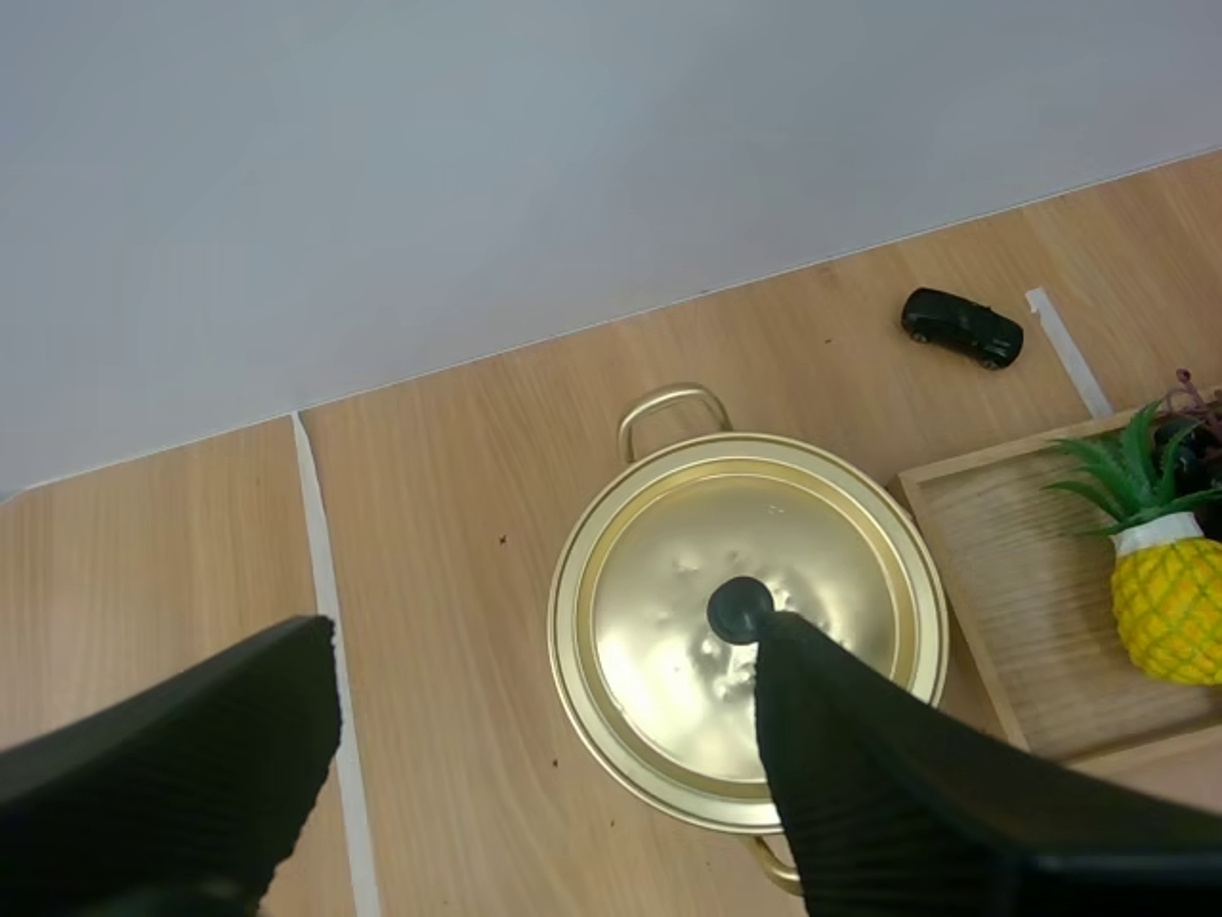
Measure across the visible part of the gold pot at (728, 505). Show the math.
Actual size ≈ 17.1 cm
Edges: (634, 792), (842, 460)
Apparent size = sqrt((842 - 634)^2 + (792 - 460)^2) = 392 px
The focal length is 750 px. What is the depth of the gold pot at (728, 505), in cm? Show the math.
Depth = focal length * actual size / apparent size = 750 * 17.1 / 392 = 32.7 cm
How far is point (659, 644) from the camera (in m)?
0.323
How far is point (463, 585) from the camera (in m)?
0.417
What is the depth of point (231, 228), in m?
0.319
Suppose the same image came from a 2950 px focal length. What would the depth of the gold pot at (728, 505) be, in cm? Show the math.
Depth = focal length * actual size / apparent size = 2950 * 17.1 / 392 = 128.7 cm
